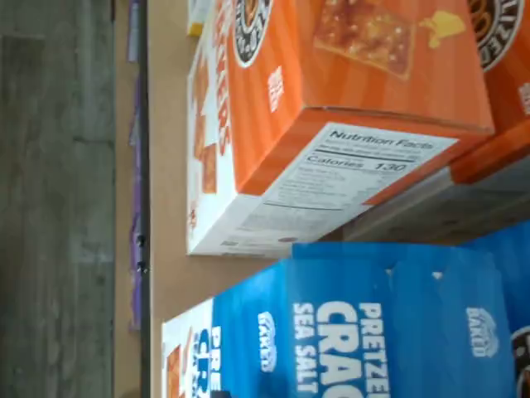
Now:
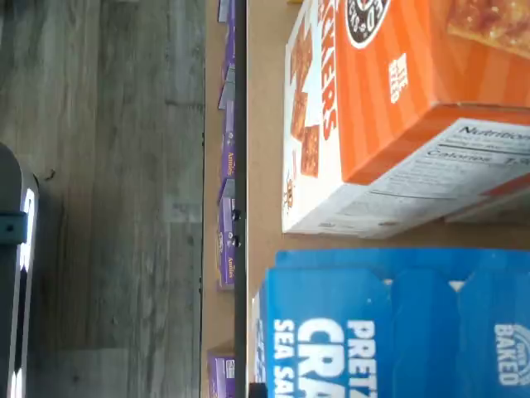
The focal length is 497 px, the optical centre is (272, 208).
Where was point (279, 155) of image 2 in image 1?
[183, 179]
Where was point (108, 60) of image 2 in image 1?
[11, 96]
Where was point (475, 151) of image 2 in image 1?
[348, 156]
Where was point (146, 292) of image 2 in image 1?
[52, 338]
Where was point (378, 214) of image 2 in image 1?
[276, 228]
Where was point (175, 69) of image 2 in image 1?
[83, 105]
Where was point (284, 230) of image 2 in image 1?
[189, 251]
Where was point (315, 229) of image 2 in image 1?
[219, 248]
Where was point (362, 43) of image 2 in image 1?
[247, 62]
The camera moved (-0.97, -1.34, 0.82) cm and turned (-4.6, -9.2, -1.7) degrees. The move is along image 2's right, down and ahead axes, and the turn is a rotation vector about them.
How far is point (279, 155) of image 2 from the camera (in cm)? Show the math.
In image 1: (183, 179)
Lens distortion: small
With the camera's turn undone = (183, 179) rotated by (4.6, 9.2, 1.7) degrees = (265, 138)
Parallax in y = 138 - 155 = -17 px
Pixels from centre = 138 - 208 = -70 px
Depth = (focal length * move down - pixels from centre * move ahead) / parallax = (497 * (-1.34) - (-70) * 0.82) / (-17) = (-665.98 - (-57.4)) / (-17) = -608.58 / (-17) = 35.8 cm
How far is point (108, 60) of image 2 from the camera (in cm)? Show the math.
In image 1: (11, 96)
Lens distortion: small
With the camera's turn undone = (11, 96) rotated by (4.6, 9.2, 1.7) degrees = (105, 56)
Parallax in y = 56 - 60 = -4 px, too small to triangulate
Depth ≈ 111.1 cm
